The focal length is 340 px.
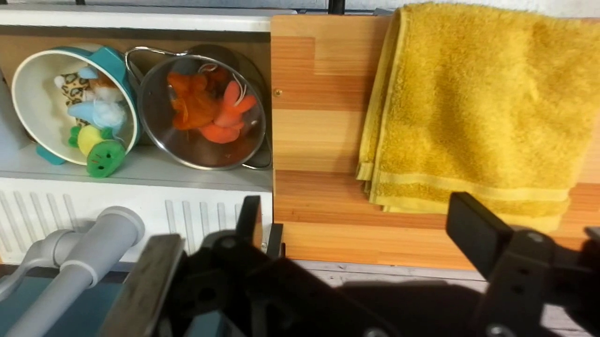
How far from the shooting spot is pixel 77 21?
29.4 centimetres

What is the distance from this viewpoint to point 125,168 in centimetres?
37.7

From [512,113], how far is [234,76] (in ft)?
0.826

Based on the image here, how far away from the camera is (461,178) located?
304mm

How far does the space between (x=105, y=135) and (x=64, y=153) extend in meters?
0.059

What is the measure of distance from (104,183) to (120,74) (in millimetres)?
113

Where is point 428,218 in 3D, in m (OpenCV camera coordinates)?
(0.128, 0.049, 0.340)

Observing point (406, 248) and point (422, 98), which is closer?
point (422, 98)

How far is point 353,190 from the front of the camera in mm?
331

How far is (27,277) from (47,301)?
9.2cm

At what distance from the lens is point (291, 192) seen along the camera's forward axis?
0.339 metres

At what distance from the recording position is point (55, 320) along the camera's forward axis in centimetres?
28.1

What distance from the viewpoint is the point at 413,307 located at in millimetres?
81

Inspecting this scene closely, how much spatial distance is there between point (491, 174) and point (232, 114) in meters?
0.255

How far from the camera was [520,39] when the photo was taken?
9.99 inches

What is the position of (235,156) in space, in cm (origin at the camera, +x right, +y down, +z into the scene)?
(-7.0, -1.4, 37.6)

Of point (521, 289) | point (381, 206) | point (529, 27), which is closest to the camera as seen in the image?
point (521, 289)

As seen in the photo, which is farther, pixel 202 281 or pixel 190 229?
pixel 190 229

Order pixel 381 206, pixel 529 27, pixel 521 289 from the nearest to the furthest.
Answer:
pixel 521 289 → pixel 529 27 → pixel 381 206

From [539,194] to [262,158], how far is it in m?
0.266

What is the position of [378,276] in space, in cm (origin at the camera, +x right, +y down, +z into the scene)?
(8.6, 11.7, 37.3)

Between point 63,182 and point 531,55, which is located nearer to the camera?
point 531,55

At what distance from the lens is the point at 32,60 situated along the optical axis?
35.0 cm
